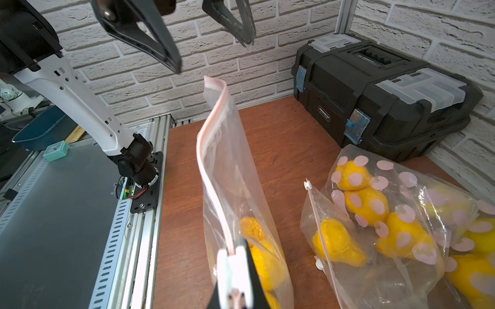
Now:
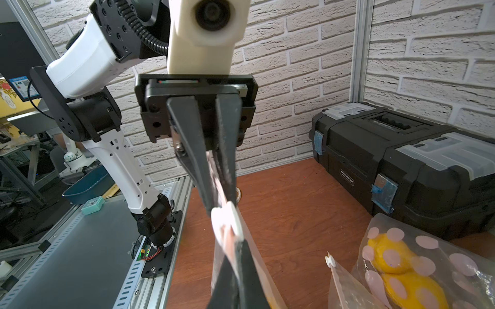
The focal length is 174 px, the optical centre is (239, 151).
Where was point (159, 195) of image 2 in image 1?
[135, 134]
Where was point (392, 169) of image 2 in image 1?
[369, 104]
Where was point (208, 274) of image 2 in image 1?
[197, 204]
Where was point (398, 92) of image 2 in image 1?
[385, 23]
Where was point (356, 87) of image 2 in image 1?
[345, 15]
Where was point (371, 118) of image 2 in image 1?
[356, 52]
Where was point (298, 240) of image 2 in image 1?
[277, 171]
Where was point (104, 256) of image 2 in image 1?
[85, 198]
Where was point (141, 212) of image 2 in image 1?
[118, 152]
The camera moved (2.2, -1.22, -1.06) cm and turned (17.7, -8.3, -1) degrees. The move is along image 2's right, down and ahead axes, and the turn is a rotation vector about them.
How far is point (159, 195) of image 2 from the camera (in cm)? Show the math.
Match in image 1: (135, 134)
Lens distortion: small
With the camera's turn undone = (135, 134) rotated by (-17.7, 8.3, 1) degrees = (165, 186)
Parallax in y = 186 - 195 = -9 px, too small to triangulate
Estimated depth: about 45.9 cm
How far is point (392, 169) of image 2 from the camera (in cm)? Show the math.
Match in image 1: (369, 104)
Lens distortion: small
With the camera's turn undone = (369, 104) rotated by (-17.7, 8.3, 1) degrees = (408, 159)
Parallax in x = 408 - 392 = 16 px
Pixels from centre = 408 - 239 = 169 px
Depth = (focal length * move right - pixels from centre * move ahead) / parallax = (174 * 2.2 - 169 * (-1.06)) / 16 = (382.8 - (-179.14)) / 16 = 561.94 / 16 = 35.1 cm
